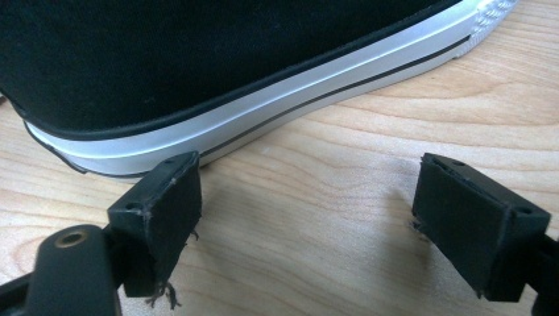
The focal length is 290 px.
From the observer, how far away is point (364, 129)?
0.389 feet

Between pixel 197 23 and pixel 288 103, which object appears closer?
pixel 197 23

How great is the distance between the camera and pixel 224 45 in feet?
0.261

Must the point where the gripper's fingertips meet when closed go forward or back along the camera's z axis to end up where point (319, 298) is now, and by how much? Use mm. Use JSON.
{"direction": "back", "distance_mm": 21}

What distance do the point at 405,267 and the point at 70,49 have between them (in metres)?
0.113

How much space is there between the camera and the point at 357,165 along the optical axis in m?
0.111

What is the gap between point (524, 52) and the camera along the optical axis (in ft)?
0.455

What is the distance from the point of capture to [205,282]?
93 mm

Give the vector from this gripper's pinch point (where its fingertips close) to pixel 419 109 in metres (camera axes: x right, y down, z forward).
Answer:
(0.052, -0.029, 0.011)

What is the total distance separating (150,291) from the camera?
0.063 meters

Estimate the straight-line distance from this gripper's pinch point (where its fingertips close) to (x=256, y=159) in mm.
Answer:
19

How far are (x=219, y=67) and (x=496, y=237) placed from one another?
3.14 inches

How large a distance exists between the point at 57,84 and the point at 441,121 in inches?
5.24

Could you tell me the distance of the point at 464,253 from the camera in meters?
0.070

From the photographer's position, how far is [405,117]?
0.397 feet

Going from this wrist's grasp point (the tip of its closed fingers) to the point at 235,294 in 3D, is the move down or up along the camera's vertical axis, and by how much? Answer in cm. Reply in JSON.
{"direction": "down", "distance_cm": 3.5}

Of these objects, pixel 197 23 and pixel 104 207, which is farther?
pixel 104 207

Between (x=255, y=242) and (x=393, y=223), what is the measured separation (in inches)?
1.95

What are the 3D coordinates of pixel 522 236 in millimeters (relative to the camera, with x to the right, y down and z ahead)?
(51, 16, 59)

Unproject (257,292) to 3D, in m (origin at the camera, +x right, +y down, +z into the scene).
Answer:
(-0.007, 0.043, 0.091)

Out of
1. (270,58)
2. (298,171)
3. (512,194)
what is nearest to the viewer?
(512,194)

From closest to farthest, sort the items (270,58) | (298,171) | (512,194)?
1. (512,194)
2. (270,58)
3. (298,171)

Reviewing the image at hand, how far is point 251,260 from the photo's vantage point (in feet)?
0.314

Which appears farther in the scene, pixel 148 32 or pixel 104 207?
pixel 104 207

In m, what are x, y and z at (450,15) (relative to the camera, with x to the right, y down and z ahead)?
(0.064, -0.054, 0.106)

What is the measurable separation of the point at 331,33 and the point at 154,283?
3.46 inches

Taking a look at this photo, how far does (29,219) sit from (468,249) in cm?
14.0
